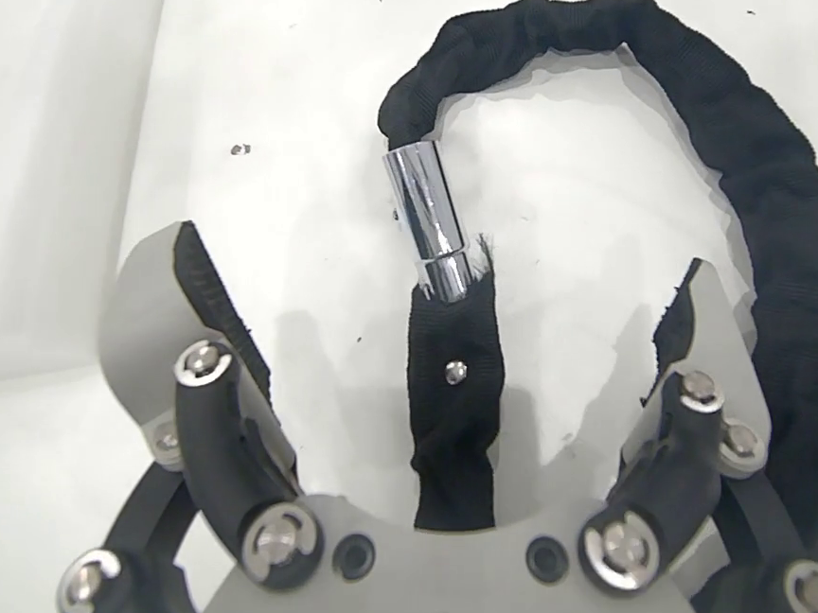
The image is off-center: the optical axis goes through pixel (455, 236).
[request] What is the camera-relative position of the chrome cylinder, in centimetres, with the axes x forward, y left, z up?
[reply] (13.3, 0.8, 0.7)
